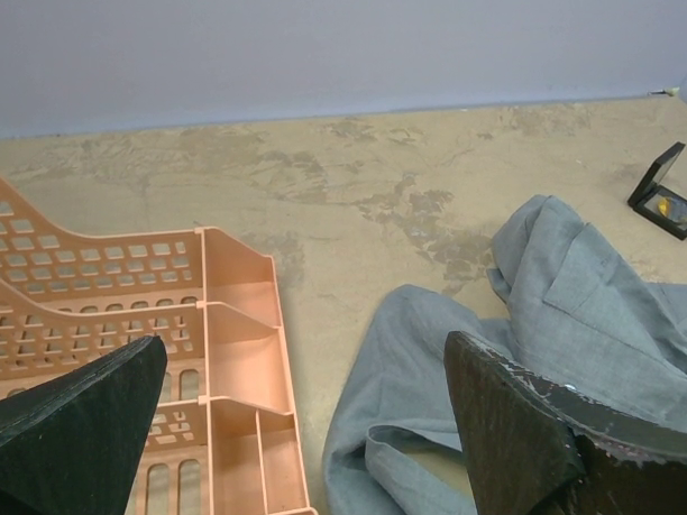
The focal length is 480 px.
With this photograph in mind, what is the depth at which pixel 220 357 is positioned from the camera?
0.411 m

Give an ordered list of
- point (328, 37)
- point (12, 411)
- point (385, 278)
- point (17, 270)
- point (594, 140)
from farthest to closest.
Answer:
1. point (594, 140)
2. point (328, 37)
3. point (385, 278)
4. point (17, 270)
5. point (12, 411)

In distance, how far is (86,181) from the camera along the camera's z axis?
574 mm

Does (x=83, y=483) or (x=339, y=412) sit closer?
(x=83, y=483)

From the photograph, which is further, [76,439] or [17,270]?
[17,270]

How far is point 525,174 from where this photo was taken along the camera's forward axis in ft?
2.173

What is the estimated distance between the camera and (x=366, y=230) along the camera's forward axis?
56.7cm

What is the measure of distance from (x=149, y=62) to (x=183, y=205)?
206 millimetres

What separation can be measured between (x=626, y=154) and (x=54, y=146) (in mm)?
799

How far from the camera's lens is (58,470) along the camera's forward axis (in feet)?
0.287

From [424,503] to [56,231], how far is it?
0.356m

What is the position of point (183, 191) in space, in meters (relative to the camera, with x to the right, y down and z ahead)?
(-0.194, -0.080, 0.579)

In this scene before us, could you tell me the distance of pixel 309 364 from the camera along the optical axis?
448 millimetres

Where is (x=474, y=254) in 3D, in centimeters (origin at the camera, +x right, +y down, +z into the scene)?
(15.0, -0.4, 55.8)

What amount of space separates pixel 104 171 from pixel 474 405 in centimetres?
59.0

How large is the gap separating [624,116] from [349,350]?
25.04 inches

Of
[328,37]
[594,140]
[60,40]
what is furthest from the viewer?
[594,140]

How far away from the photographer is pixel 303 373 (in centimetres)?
44.2

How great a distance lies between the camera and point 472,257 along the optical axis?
0.555 metres

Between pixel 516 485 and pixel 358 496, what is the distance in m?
0.279

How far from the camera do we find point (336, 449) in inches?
14.11

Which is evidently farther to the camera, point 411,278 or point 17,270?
point 411,278

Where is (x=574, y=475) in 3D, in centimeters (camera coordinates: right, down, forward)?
(3.4, 3.2, 7.2)
